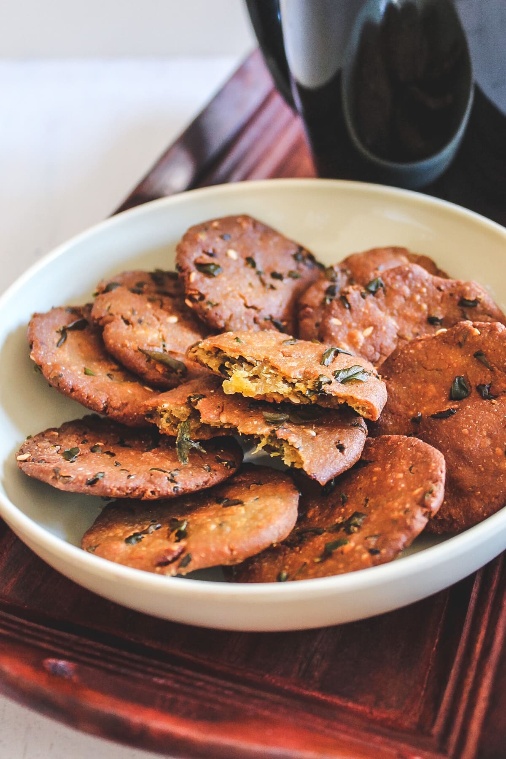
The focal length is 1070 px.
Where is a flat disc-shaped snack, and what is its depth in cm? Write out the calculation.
Position in the image: (123, 460)
Edges: (18, 454), (235, 467)
Size in pixels = sqrt((235 - 18)^2 + (467 - 454)^2) = 217 px
Real size: about 5.8 cm
Depth = focal length * real size / size in pixels = 1070 * 5.8 / 217 = 28.6 cm
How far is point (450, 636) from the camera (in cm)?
27.0
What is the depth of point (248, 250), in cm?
34.6
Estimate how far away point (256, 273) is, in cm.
34.1
